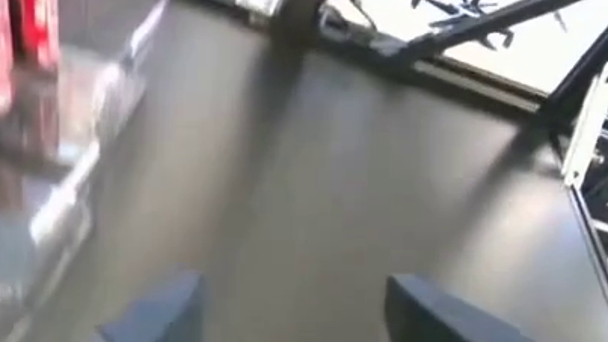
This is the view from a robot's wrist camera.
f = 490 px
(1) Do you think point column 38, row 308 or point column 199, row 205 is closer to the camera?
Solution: point column 38, row 308
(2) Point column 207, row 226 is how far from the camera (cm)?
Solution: 39.3
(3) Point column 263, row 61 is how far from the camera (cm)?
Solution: 60.9
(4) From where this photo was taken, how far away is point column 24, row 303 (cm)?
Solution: 29.1
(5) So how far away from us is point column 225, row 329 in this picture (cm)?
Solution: 33.2
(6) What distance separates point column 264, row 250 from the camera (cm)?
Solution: 39.6
